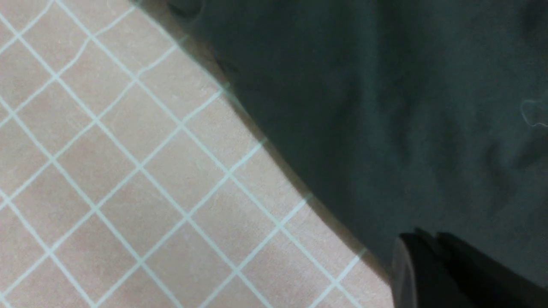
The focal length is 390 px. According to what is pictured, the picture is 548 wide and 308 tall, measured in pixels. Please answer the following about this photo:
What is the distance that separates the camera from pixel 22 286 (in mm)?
254

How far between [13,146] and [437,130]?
292 mm

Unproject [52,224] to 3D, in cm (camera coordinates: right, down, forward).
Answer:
(-15.4, 4.3, 26.2)

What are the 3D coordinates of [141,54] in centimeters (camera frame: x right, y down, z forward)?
(-10.3, -7.9, 28.6)

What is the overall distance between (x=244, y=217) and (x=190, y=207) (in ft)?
0.121

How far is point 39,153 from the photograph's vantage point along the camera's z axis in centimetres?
27.3

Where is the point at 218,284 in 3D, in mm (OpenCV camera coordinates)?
(-40, 79, 247)

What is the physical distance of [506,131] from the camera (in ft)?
0.822

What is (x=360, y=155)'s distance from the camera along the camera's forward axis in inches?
9.88

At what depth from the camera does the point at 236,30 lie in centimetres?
26.8

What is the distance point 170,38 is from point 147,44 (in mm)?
17

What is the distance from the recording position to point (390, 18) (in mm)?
267

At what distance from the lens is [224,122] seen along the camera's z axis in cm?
27.0

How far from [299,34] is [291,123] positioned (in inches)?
2.39

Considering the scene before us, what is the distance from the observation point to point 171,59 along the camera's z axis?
0.283 m

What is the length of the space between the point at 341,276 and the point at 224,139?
0.389ft

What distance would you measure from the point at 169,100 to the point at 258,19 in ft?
0.277

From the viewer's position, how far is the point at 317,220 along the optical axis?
252 millimetres
